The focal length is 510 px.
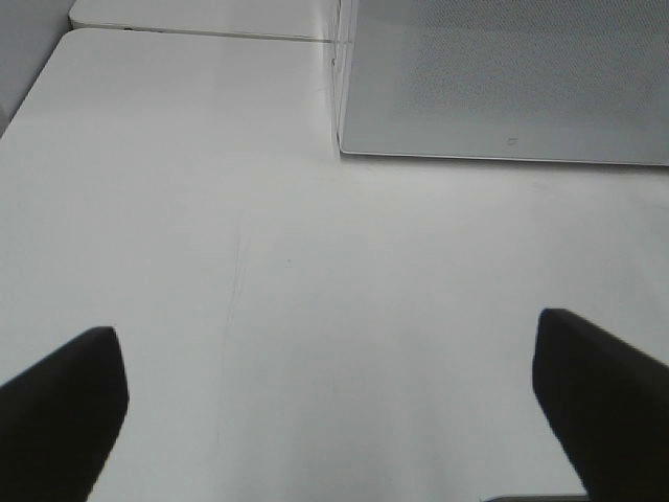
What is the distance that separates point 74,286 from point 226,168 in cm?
18.3

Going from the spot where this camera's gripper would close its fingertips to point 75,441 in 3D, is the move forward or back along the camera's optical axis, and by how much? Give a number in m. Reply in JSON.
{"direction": "back", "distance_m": 0.021}

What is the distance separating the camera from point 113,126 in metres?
0.565

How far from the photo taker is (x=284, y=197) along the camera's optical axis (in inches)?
20.17

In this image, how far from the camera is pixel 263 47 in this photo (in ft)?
2.284

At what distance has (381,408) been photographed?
1.232 feet

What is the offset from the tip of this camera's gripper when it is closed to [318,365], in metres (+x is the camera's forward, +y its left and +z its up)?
(0.274, 0.011, -0.073)

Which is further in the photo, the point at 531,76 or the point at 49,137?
the point at 49,137

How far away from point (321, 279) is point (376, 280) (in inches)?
1.92

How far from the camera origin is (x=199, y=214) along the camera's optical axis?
48.8cm

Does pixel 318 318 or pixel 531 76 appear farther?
pixel 531 76

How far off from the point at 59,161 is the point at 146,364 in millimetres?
256

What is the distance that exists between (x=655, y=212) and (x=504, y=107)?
195mm

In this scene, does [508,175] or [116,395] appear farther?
[508,175]

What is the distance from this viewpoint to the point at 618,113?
1.678 feet

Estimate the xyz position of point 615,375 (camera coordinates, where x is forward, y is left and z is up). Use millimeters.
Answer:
(92, -50, -26)

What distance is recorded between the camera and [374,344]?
1.346 ft

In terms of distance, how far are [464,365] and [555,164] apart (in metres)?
0.283

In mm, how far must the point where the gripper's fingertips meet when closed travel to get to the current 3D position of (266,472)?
259

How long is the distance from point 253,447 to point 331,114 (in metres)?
0.385

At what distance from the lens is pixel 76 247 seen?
453 mm

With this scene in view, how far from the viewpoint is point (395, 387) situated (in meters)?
0.387

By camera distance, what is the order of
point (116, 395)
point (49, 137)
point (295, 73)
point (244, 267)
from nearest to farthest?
point (116, 395), point (244, 267), point (49, 137), point (295, 73)

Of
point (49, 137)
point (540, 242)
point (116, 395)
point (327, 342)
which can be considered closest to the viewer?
point (116, 395)

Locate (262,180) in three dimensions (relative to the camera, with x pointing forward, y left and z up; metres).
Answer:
(0.526, 0.071, 0.049)

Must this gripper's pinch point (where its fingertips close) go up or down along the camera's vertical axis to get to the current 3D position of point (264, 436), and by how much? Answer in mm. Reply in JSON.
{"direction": "down", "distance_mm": 111}

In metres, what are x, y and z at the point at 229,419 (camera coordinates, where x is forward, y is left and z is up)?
(0.362, 0.072, -0.134)
